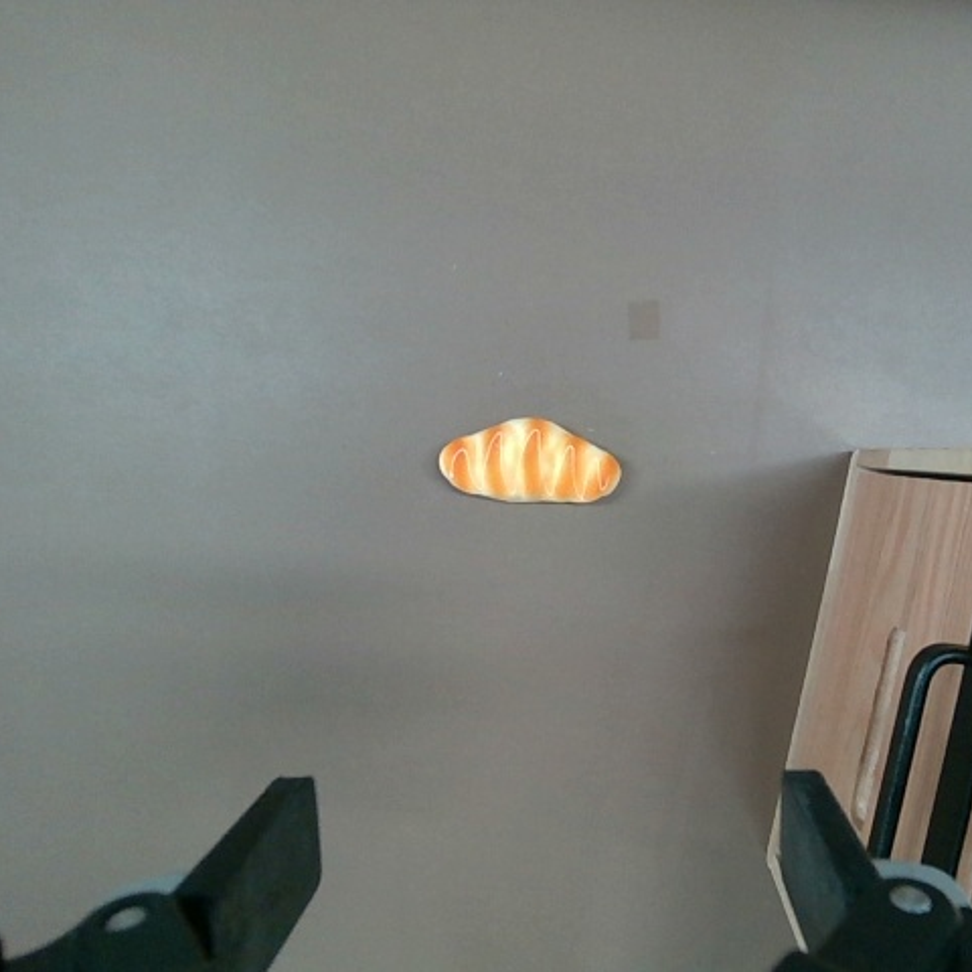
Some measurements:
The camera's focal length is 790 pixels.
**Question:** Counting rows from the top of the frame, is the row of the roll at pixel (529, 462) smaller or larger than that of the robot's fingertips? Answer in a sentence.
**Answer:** The row number is smaller for the roll at pixel (529, 462).

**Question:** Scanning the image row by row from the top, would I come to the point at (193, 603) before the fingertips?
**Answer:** Yes.

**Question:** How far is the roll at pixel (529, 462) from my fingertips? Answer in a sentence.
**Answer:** The roll at pixel (529, 462) is located 42.6 centimeters from the end effector's fingertips.

